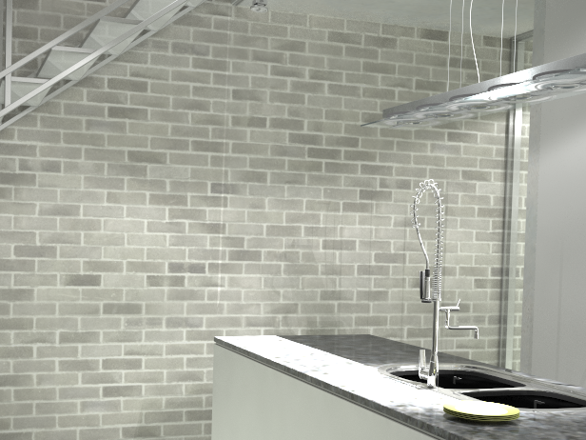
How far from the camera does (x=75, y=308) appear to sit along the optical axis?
16.8 feet

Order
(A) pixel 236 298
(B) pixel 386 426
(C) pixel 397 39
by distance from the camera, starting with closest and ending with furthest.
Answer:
(B) pixel 386 426
(A) pixel 236 298
(C) pixel 397 39

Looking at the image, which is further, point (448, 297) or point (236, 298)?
point (448, 297)

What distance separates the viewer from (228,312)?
5512 millimetres

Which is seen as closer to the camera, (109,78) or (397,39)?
(109,78)

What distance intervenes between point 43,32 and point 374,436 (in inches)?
138

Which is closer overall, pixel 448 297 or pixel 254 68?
pixel 254 68

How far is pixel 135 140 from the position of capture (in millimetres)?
5291

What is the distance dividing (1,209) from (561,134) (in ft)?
10.7

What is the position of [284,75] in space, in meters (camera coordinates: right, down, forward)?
(-0.06, -0.95, 5.68)

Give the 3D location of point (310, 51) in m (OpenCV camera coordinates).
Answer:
(0.11, -1.12, 5.75)

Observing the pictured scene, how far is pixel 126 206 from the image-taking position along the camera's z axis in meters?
5.26

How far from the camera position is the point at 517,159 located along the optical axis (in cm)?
622

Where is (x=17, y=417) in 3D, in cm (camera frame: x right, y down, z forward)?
(-168, 120, 499)

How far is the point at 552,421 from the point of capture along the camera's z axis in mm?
2493

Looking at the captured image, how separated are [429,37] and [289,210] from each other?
1617 millimetres

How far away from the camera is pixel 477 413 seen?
248 centimetres

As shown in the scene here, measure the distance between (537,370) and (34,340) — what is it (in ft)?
9.80

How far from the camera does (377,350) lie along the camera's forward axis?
396 centimetres

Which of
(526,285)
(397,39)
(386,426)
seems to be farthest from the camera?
(397,39)

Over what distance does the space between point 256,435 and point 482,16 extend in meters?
3.41

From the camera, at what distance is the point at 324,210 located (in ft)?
19.0

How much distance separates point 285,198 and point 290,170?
194 millimetres
